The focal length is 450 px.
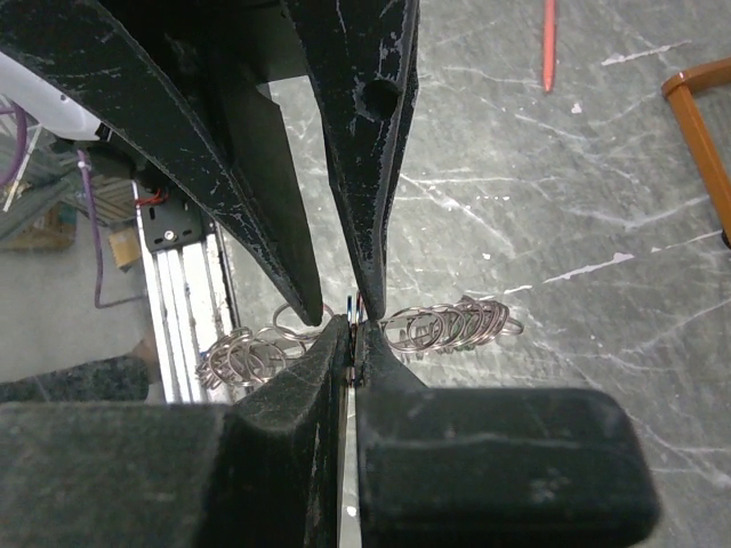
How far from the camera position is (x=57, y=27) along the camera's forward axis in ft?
0.22

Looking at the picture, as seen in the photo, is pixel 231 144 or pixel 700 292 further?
pixel 700 292

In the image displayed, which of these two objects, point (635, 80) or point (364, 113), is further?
point (635, 80)

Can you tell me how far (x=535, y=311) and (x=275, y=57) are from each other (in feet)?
1.36

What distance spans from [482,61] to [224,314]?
1.386ft

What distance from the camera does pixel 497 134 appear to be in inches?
20.24

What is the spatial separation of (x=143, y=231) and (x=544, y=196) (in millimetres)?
460

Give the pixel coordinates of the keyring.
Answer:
(442, 325)

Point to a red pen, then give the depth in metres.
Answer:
(548,46), 0.523 metres

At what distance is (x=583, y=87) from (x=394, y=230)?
0.28m

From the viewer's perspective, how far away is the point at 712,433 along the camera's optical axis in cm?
43.9

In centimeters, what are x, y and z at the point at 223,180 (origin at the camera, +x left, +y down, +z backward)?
(3.5, -2.1, -10.4)

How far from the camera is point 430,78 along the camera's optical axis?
0.54 m

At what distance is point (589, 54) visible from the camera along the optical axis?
0.52m

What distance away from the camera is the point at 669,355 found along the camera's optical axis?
1.493 feet

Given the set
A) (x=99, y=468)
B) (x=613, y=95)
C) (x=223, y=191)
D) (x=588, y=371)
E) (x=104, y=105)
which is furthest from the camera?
(x=613, y=95)

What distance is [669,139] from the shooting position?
1.628 ft

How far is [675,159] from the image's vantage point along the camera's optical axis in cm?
49.2

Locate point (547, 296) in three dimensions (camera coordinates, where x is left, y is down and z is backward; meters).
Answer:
(-0.185, 0.027, -0.476)
